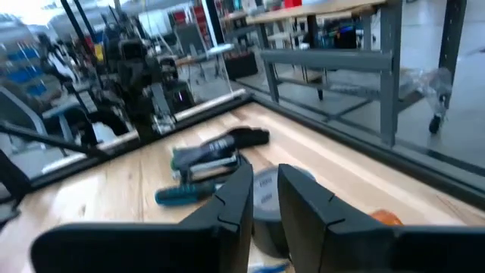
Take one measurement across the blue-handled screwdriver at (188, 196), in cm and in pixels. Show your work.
True size ≈ 3.5 cm
Edge pixels: (187, 184), (190, 203)
Size in pixels = sqrt((190 - 187)^2 + (203 - 184)^2) = 19 px
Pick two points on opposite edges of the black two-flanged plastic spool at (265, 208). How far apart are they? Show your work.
True size ≈ 11.5 cm
Edge pixels: (261, 171), (272, 256)
Size in pixels = sqrt((272 - 261)^2 + (256 - 171)^2) = 86 px
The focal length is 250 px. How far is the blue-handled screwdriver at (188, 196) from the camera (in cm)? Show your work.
Depth = focal length * true size / size in pixels = 250 * 3.5 / 19 = 46.1 cm
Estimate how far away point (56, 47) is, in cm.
214.9
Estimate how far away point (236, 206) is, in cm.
6.6
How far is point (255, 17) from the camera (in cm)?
209.2
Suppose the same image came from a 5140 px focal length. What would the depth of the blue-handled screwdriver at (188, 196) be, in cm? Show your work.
Depth = focal length * true size / size in pixels = 5140 * 3.5 / 19 = 946.8 cm
